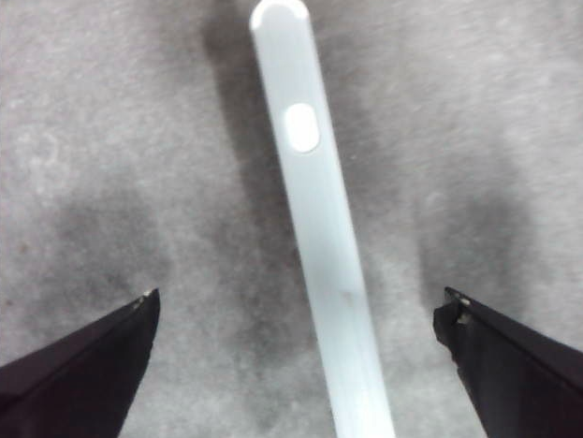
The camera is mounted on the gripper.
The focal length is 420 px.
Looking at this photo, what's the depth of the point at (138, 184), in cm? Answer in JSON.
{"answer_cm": 15.4}

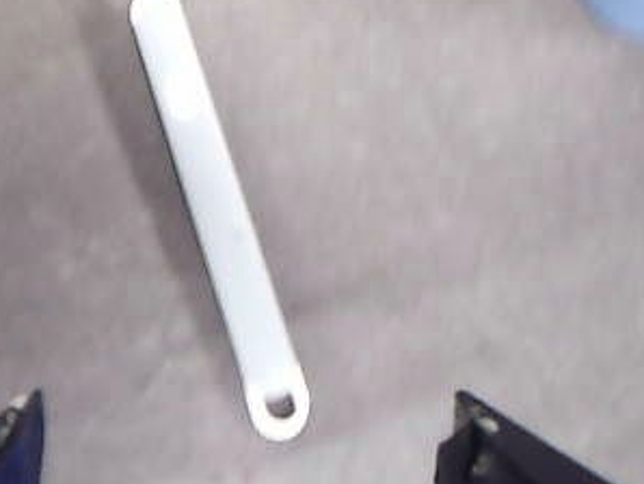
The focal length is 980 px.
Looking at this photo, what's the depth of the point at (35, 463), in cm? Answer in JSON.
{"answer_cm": 12.6}

